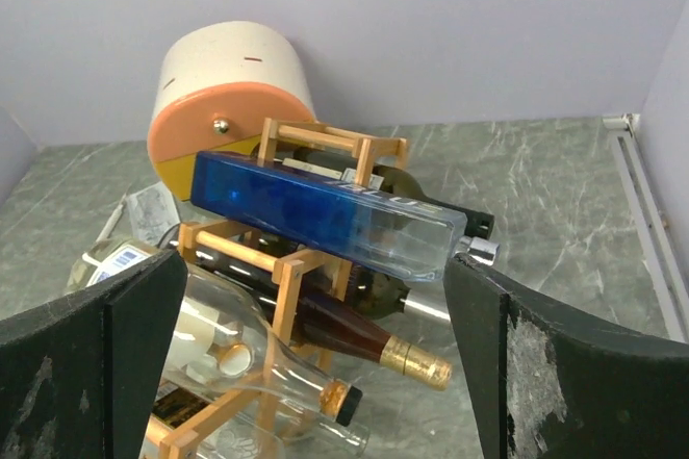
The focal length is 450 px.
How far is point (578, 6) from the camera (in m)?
0.595
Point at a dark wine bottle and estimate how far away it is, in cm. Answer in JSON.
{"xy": [394, 182], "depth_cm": 48.4}
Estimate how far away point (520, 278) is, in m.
0.575
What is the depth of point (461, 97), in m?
0.738
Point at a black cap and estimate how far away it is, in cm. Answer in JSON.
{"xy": [354, 393], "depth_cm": 33.4}
